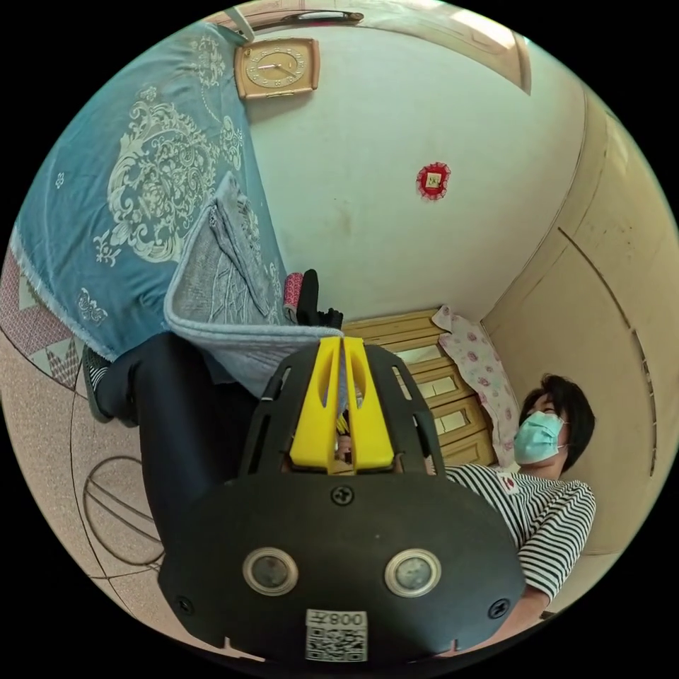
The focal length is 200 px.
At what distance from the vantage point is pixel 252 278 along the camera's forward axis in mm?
646

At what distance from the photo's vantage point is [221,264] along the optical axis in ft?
1.563

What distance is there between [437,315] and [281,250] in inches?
78.76

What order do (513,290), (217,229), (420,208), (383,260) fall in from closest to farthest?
1. (217,229)
2. (420,208)
3. (383,260)
4. (513,290)

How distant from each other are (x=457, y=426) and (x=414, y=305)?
1534 millimetres

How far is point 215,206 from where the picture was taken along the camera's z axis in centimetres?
38.8

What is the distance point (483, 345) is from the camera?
2193mm

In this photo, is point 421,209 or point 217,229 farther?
point 421,209

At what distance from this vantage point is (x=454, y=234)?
1.467 meters

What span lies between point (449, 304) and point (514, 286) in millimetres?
1197

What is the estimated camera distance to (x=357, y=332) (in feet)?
7.645

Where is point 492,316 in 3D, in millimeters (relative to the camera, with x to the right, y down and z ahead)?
(2594, -502, 2806)

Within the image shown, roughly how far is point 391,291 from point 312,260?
0.961 m

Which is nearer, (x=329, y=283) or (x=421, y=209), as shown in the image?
(x=421, y=209)

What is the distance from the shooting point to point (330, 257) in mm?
1563

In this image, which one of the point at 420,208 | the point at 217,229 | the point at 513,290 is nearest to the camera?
the point at 217,229

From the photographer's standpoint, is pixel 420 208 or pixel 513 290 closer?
pixel 420 208

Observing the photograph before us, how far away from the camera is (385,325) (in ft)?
7.766

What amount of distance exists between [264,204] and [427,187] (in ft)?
3.695

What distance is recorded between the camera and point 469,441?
1.749 metres

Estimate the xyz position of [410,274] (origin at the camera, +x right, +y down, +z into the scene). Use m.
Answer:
(0.704, -0.730, 1.877)

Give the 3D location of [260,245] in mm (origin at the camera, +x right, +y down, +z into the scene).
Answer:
(-415, -516, 893)

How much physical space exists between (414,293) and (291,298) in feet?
4.838
